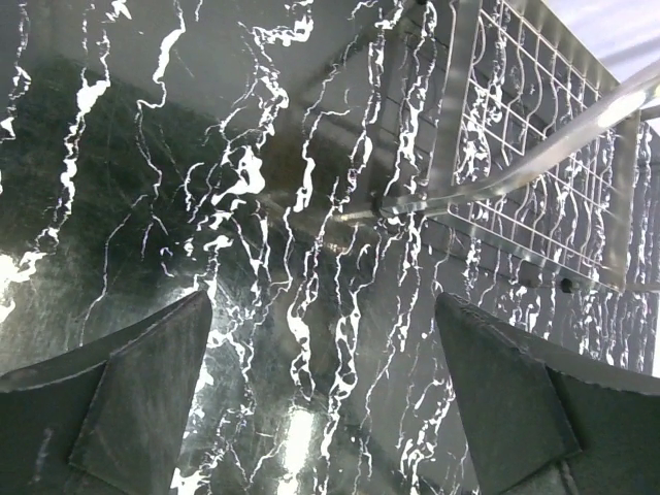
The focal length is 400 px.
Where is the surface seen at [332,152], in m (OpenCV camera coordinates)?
(0.001, -0.095, 0.383)

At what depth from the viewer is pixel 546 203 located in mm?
580

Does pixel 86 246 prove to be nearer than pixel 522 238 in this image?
Yes

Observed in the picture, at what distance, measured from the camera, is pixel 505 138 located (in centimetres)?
53.1

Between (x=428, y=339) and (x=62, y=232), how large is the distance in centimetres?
35.8

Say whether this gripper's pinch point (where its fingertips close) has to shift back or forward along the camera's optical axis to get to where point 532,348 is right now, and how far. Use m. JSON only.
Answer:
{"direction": "back", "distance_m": 0.056}

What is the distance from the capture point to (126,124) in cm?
28.8

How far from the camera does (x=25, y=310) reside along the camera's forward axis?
0.255 m

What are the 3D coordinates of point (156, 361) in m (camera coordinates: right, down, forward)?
(-0.044, 0.028, 0.100)

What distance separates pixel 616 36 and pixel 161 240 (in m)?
0.716

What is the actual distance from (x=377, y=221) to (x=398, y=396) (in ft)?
0.609

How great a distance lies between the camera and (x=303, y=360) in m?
0.363

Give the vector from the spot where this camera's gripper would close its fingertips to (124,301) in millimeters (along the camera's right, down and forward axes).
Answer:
(-146, 17, 136)

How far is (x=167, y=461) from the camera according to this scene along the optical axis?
0.355ft

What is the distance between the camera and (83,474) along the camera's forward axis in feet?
0.239

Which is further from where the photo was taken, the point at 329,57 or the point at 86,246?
the point at 329,57

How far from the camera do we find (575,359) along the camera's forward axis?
85mm

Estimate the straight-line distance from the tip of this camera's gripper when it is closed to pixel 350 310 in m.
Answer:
0.246

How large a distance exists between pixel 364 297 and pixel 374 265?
1.35 inches

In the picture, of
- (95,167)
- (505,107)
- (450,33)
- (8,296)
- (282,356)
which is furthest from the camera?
(505,107)

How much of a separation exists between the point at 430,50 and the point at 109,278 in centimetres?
40.9

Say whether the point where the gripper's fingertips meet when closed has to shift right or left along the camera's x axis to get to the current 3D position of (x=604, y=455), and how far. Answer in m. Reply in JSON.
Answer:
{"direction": "right", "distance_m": 0.044}

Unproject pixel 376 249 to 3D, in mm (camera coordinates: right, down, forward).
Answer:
(46, -2, 410)

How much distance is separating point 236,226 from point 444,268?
25.0cm

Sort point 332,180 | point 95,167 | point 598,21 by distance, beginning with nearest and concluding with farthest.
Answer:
1. point 95,167
2. point 332,180
3. point 598,21

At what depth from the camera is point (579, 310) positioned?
24.57 inches

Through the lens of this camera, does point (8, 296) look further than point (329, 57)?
No
